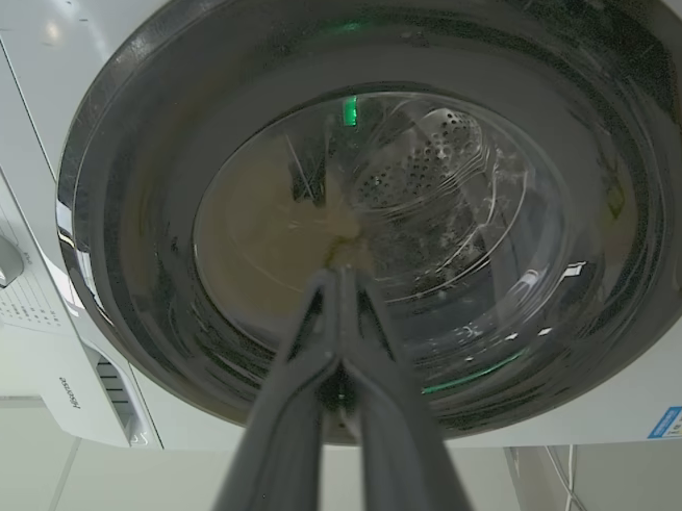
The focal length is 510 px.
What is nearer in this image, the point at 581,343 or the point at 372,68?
the point at 372,68

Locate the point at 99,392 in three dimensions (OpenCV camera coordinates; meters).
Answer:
(-0.262, 0.149, 0.555)

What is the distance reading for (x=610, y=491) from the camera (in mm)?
1016

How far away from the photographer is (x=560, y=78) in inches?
11.85

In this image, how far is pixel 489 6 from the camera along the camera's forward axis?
0.883ft

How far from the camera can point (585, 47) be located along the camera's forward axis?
0.286 metres

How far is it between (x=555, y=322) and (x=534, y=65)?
0.868 ft

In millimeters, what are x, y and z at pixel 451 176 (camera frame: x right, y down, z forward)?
(91, -66, 427)

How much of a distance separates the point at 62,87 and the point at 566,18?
12.58 inches

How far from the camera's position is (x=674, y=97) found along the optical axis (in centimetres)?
30.3

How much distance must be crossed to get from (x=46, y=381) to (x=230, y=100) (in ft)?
1.377

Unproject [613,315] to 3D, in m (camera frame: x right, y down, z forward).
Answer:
(0.233, 0.051, 0.441)

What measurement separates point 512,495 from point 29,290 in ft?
4.654

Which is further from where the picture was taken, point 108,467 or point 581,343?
point 108,467

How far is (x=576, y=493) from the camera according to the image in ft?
3.900

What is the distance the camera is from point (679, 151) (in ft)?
1.073

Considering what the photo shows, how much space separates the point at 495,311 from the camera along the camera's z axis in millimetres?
514

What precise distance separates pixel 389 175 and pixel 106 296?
0.811ft

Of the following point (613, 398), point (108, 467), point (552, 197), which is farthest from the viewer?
point (108, 467)

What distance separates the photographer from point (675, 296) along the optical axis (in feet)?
1.356

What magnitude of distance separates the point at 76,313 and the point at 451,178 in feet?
1.220

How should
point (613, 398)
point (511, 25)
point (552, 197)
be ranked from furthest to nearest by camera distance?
point (613, 398), point (552, 197), point (511, 25)

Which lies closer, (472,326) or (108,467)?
(472,326)
